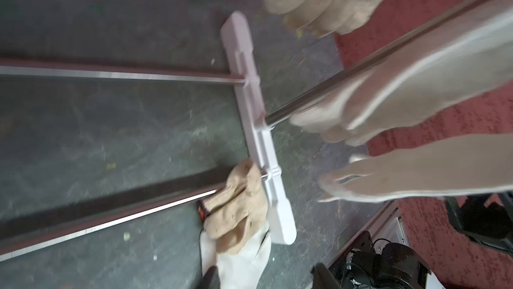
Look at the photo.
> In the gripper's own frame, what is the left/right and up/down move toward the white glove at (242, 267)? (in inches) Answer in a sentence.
To center the white glove at (242, 267) on the tool axis, the gripper moves 1.5 inches to the left and 8.5 inches down.
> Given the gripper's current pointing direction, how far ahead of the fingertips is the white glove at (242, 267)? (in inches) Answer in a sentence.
In the gripper's forward direction, the gap from the tips to the white glove at (242, 267) measures 6.5 inches.
